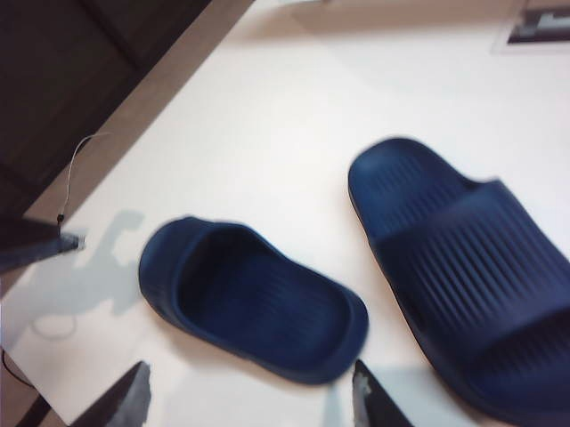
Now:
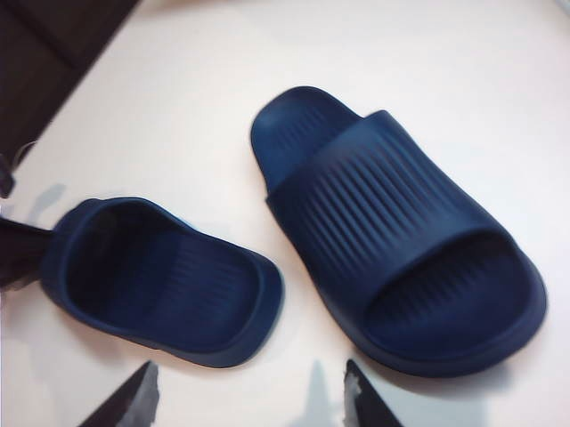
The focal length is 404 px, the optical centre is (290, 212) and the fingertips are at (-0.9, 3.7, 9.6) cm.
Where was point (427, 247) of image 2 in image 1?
[539, 313]
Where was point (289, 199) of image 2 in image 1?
[401, 251]
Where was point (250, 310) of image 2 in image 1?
[340, 340]
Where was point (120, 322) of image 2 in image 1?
[214, 330]
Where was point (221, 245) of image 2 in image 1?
[313, 275]
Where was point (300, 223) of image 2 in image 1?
[411, 274]
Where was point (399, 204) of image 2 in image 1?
[515, 270]
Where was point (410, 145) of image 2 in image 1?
[525, 217]
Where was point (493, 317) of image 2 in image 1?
out of view
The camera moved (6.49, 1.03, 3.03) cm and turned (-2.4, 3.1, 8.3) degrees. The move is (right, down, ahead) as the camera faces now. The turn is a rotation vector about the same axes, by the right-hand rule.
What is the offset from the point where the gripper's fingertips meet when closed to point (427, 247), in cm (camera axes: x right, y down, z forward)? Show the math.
In image 1: (539, 313)
Lens distortion: small
Without the rotation = (539, 313) rotated by (2.4, -3.1, -8.3) degrees = (518, 259)
Shift in x = 518 - 427 = 91 px
Pixels from centre = 518 - 290 = 228 px
Depth = (focal length * move right - pixels from centre * move ahead) / shift = (404 * 6.49 - 228 * 3.03) / 91 = (2621.96 - 690.84) / 91 = 1931.12 / 91 = 21.2 cm
Right of the camera = (x - centre x) * depth / focal length = (427 - 290) * 21.2 / 404 = 7.2 cm
Down from the camera = (y - centre y) * depth / focal length = (247 - 212) * 21.2 / 404 = 1.8 cm
Offset = (right, down, depth) - fingertips = (7.2, 1.8, 21.2) - (-0.9, 3.7, 9.6) = (8.1, -1.9, 11.6) cm
If I closed now, would that point be between the fingertips? no
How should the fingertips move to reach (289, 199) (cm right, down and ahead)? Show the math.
In image 1: (401, 251)
Lens distortion: small
Without the rotation = (401, 251) rotated by (2.4, -3.1, -8.3) degrees = (381, 219)
Shift in x = 381 - 289 = 92 px
Pixels from centre = 381 - 290 = 91 px
Depth = (focal length * move right - pixels from centre * move ahead) / shift = (404 * 6.49 - 91 * 3.03) / 92 = (2621.96 - 275.73) / 92 = 2346.23 / 92 = 25.5 cm
Right of the camera = (x - centre x) * depth / focal length = (289 - 290) * 25.5 / 404 = -0.1 cm
Down from the camera = (y - centre y) * depth / focal length = (199 - 212) * 25.5 / 404 = -0.8 cm
Offset = (right, down, depth) - fingertips = (-0.1, -0.8, 25.5) - (-0.9, 3.7, 9.6) = (0.8, -4.5, 15.9) cm
If I closed now, would that point be between the fingertips? no
